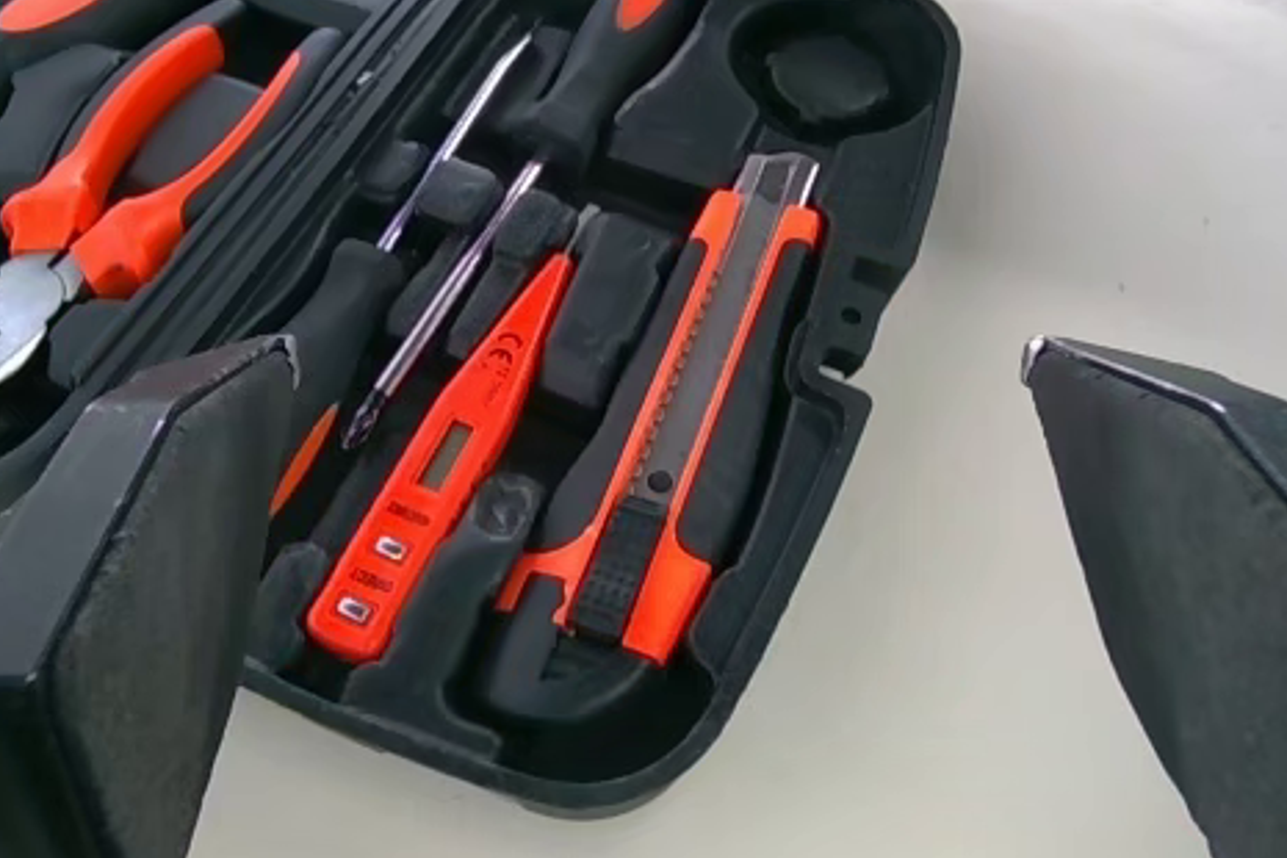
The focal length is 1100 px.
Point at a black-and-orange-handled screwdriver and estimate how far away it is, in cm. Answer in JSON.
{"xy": [637, 530], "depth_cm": 22.2}
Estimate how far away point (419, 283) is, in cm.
26.3
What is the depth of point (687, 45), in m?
0.305
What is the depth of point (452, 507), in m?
0.226
